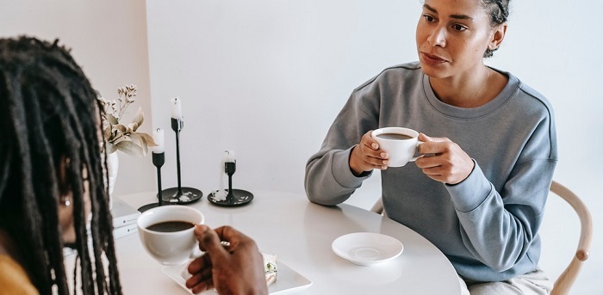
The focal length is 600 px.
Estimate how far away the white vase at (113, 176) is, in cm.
134.3
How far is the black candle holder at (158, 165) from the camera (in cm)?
153.2
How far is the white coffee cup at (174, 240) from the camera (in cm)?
91.2
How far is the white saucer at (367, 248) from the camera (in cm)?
132.3
